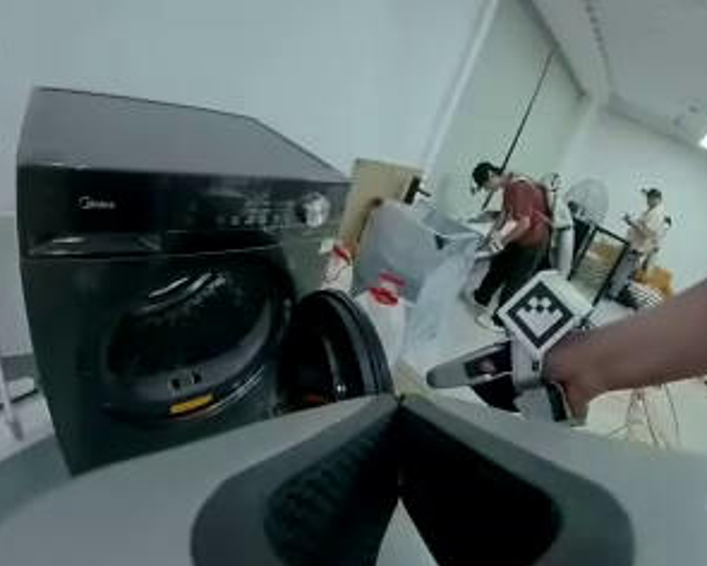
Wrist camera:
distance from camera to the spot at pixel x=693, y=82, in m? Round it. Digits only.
2.3
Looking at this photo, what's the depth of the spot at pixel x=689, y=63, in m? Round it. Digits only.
2.1
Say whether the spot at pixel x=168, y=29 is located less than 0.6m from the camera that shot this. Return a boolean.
false
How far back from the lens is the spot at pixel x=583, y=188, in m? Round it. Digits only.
2.9
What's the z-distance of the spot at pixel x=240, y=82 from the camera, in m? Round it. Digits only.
1.2
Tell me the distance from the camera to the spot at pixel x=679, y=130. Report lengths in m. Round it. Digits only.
3.3
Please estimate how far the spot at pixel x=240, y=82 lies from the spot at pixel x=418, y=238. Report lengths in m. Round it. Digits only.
1.1
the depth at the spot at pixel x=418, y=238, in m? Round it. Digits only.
1.8
